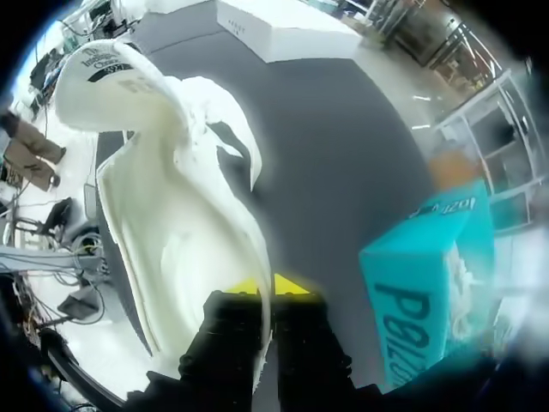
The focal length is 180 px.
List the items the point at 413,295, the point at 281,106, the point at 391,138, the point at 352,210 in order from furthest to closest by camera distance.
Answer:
the point at 391,138
the point at 281,106
the point at 352,210
the point at 413,295

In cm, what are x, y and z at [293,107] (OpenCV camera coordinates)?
(4.6, -18.1, 29.3)

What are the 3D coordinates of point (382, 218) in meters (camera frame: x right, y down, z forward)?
(0.196, 0.020, 0.269)

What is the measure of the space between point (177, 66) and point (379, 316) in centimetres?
65.5

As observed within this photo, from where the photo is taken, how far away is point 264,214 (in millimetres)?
248

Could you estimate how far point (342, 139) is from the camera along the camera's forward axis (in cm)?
29.1

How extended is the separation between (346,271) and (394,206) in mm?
155

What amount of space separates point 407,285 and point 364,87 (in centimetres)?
45.2

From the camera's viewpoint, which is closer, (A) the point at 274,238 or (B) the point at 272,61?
(A) the point at 274,238

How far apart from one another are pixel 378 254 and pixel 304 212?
0.402 ft

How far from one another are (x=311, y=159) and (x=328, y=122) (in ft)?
0.309

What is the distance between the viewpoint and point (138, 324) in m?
0.189

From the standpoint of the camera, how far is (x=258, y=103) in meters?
0.286

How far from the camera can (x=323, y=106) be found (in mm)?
303

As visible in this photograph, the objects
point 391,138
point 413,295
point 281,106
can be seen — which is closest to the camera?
point 413,295

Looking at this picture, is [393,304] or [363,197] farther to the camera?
[363,197]

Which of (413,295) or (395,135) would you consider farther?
(395,135)

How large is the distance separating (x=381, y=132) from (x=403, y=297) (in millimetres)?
321

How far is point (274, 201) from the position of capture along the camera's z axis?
0.254 meters

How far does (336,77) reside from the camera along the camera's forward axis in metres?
0.334

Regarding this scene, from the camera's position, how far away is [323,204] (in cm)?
26.1

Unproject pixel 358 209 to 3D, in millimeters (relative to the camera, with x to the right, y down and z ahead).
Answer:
(145, 4, 267)

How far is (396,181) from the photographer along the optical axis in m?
0.290
